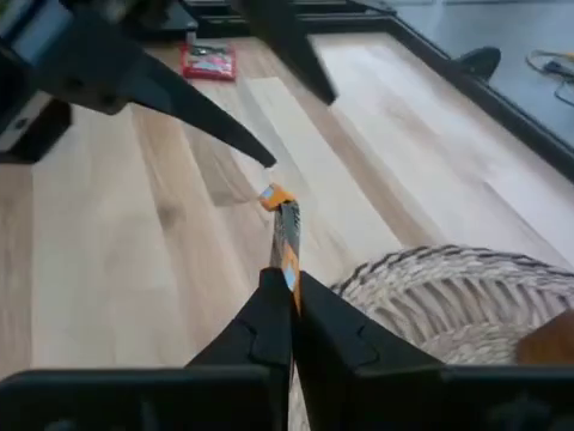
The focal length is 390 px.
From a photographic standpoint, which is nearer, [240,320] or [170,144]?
[240,320]

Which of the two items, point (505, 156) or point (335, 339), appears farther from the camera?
point (505, 156)

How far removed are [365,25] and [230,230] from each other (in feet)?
1.449

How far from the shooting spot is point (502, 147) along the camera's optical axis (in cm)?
43.9

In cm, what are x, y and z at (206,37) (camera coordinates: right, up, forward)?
(-10.4, 22.7, 49.0)

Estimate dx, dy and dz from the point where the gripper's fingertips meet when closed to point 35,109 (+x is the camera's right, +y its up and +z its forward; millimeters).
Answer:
(-94, 59, 26)

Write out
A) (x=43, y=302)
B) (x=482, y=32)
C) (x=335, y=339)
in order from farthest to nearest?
(x=482, y=32) > (x=43, y=302) > (x=335, y=339)

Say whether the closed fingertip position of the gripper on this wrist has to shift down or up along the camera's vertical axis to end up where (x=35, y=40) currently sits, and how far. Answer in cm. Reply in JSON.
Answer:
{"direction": "up", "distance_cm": 7.3}

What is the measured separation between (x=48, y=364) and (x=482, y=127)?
47.1cm

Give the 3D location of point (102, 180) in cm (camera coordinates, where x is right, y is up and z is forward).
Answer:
(-14.8, 2.8, 29.8)

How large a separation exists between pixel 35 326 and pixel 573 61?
12.011ft

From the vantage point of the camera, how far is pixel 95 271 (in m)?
0.244

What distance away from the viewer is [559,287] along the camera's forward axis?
0.308m

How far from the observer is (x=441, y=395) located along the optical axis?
38 millimetres

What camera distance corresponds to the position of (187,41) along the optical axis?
466 mm

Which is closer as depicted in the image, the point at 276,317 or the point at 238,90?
the point at 276,317

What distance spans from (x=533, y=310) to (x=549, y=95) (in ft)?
9.100

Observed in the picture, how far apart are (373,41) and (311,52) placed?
0.493m

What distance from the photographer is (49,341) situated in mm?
209

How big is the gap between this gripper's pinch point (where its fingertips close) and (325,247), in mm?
189

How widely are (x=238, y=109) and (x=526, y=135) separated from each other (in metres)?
0.316

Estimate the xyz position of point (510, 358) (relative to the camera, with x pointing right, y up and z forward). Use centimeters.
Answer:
(14.0, -9.1, 25.8)

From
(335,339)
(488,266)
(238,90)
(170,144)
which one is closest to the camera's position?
(335,339)

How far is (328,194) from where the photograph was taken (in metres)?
0.335

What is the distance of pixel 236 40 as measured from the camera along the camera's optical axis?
498mm

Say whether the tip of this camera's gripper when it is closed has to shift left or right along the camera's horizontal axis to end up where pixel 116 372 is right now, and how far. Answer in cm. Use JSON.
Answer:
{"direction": "left", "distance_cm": 1.6}

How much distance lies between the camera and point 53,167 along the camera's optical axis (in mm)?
298
